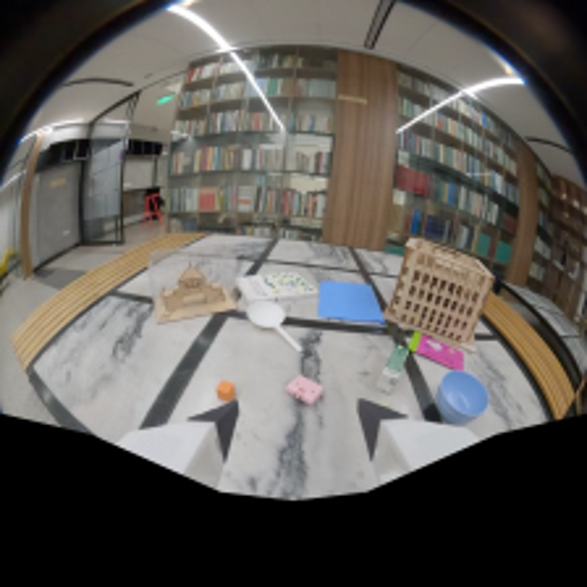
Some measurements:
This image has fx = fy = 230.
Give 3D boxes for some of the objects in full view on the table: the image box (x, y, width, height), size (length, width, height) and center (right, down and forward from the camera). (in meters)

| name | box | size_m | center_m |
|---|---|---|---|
| orange cube | [218, 380, 18, 21] | [0.031, 0.020, 0.034] | [-0.132, 0.201, 0.413] |
| pink block | [286, 375, 36, 29] | [0.066, 0.045, 0.024] | [0.023, 0.205, 0.445] |

